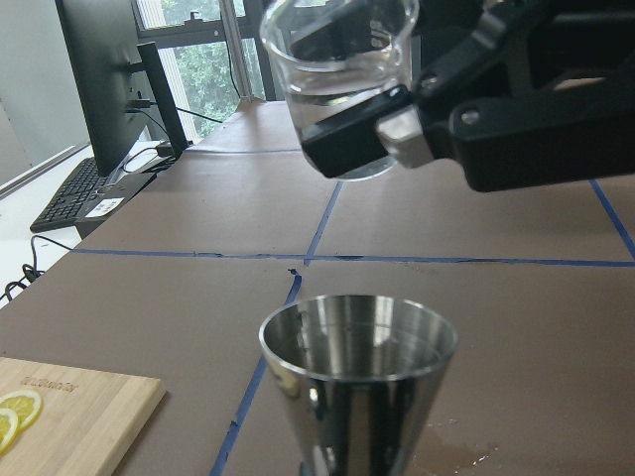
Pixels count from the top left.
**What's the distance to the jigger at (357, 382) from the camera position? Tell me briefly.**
In this image, the depth of the jigger at (357, 382) is roughly 15.9 cm.

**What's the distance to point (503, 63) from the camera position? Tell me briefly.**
In this image, the depth of point (503, 63) is roughly 14.0 cm.

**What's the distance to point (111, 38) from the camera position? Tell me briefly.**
In this image, the depth of point (111, 38) is roughly 98.0 cm.

